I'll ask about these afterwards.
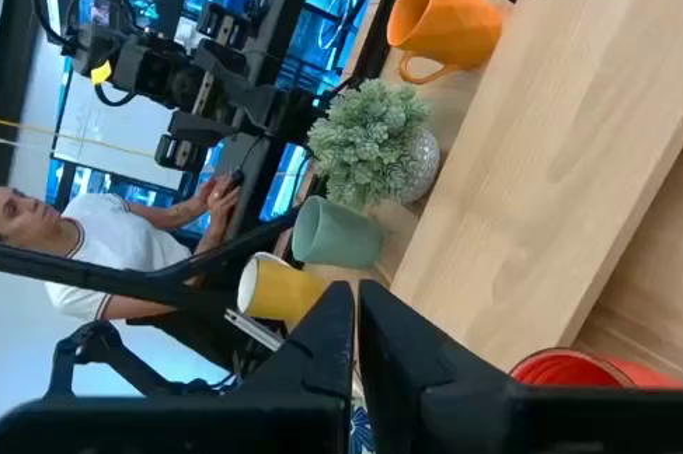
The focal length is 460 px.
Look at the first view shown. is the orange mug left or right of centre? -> right
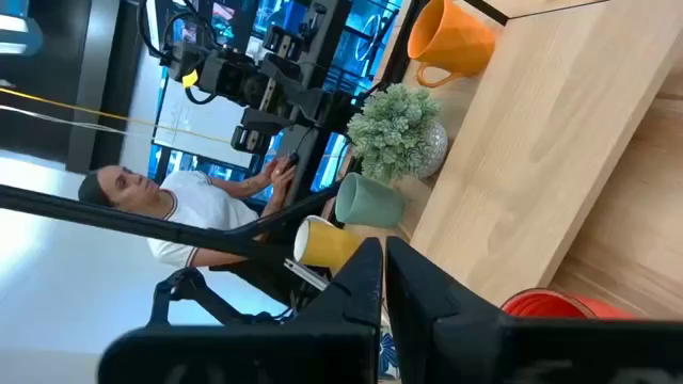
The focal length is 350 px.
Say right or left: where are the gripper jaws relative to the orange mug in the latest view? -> left
